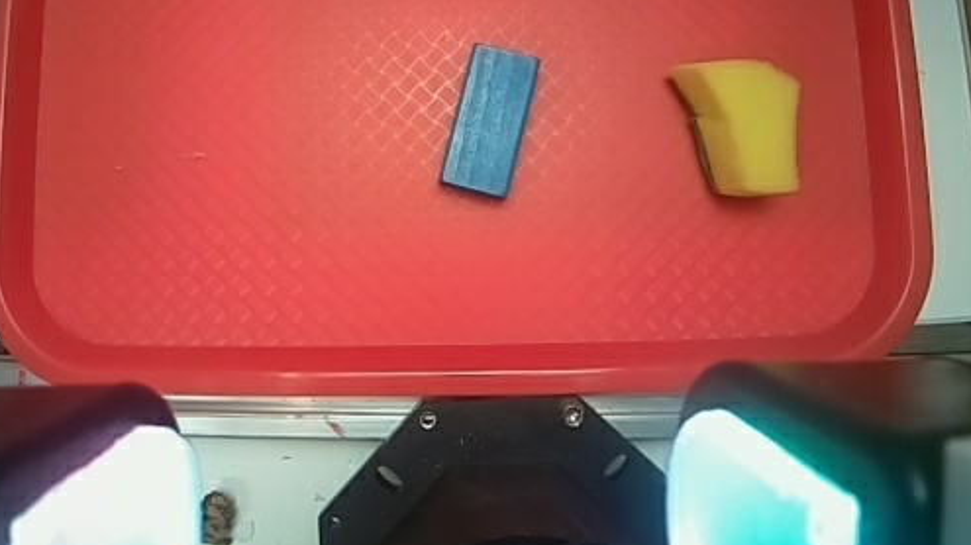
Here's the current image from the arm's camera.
(1) How wide is the blue block, so I know how far to open the claw? I need it in cm. A rough figure will do. Say it as you would aloud.
Solution: Three centimetres.
(2) What is the longest measurement of the blue block? I need it in cm. A rough figure will do. Say it as you would aloud.
Solution: Six centimetres.
